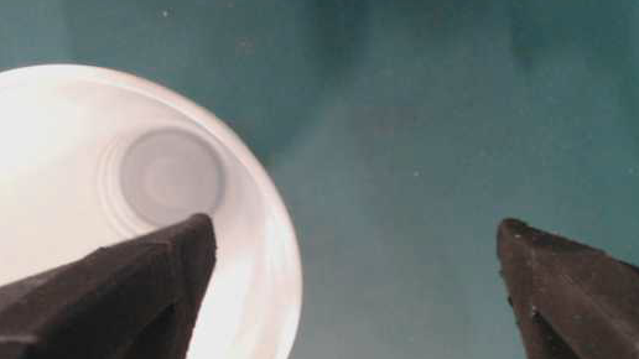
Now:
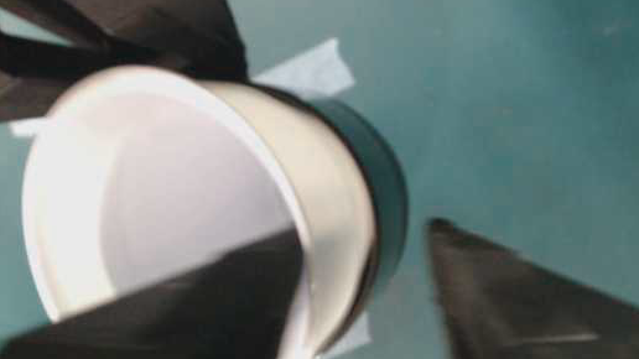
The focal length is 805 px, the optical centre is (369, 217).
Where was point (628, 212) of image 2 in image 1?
[526, 78]
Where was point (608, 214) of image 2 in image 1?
[502, 79]
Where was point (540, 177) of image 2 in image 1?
[425, 18]
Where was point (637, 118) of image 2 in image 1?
out of view
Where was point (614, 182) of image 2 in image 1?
[516, 38]
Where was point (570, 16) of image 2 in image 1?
out of view
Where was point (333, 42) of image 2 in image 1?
out of view
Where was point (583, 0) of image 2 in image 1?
out of view
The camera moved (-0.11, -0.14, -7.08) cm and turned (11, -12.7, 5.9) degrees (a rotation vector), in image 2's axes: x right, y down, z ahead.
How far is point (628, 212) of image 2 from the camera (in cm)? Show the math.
Match in image 1: (526, 78)
Lens distortion: small
With the camera's turn undone = (526, 78) rotated by (-11, 12.7, -5.9) degrees = (710, 204)
Parallax in x = 710 - 628 = 82 px
Pixels from centre = 710 - 369 = 341 px
Depth = (focal length * move right - pixels from centre * move ahead) / parallax = (805 * (-0.11) - 341 * (-7.08)) / 82 = (-88.55 - (-2414.28)) / 82 = 2325.73 / 82 = 28.4 cm
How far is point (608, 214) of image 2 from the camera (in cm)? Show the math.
Match in image 1: (502, 79)
Lens distortion: small
With the camera's turn undone = (502, 79) rotated by (-11, 12.7, -5.9) degrees = (684, 209)
Parallax in x = 684 - 608 = 76 px
Pixels from centre = 684 - 369 = 315 px
Depth = (focal length * move right - pixels from centre * move ahead) / parallax = (805 * (-0.11) - 315 * (-7.08)) / 76 = (-88.55 - (-2230.2)) / 76 = 2141.65 / 76 = 28.2 cm
